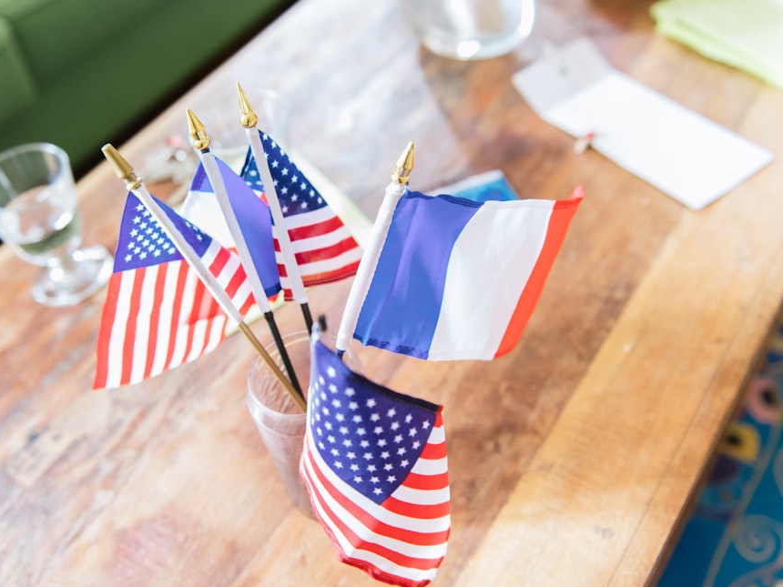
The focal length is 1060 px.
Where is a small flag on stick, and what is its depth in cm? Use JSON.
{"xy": [376, 473], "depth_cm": 56.5}
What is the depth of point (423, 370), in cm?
76.5
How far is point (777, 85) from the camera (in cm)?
94.0
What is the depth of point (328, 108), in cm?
95.8
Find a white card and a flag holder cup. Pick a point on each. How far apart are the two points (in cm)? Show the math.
White card: at (637, 126), depth ≈ 91.5 cm
Flag holder cup: at (286, 411), depth ≈ 66.0 cm
Difference in the image plane ≈ 36.8 cm
Depth difference = 91.5 - 66.0 = 25.5 cm
Straight-line distance = √(difference in the image plane² + depth difference²) = √(36.8² + 25.5²) = 44.8 cm
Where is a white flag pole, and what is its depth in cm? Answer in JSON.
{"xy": [238, 237], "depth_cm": 57.1}
